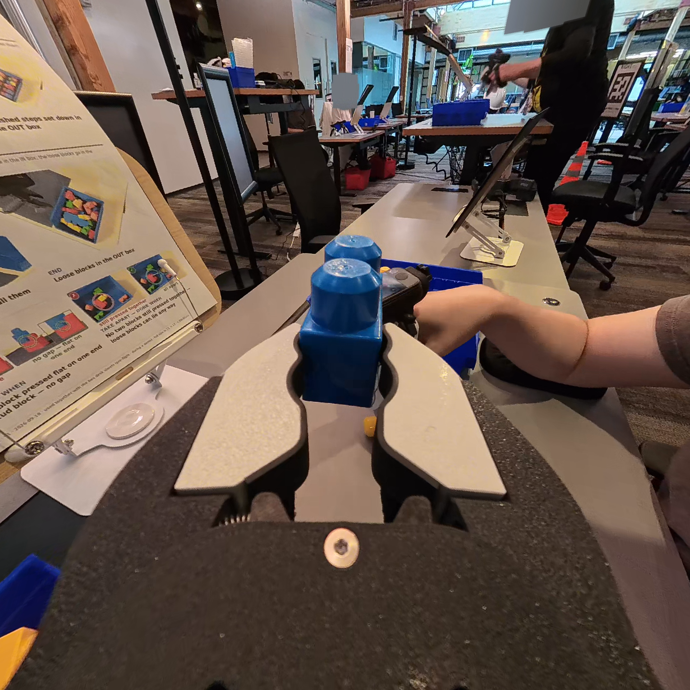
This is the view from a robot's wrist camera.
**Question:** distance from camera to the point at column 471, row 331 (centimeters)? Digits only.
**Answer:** 34.8

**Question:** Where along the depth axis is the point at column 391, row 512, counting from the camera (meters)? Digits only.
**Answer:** 0.332

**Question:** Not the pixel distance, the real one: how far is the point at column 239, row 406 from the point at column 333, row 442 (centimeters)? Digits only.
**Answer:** 34.2

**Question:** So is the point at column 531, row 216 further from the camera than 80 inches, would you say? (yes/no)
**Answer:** no

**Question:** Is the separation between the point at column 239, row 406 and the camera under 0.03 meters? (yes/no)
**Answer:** no

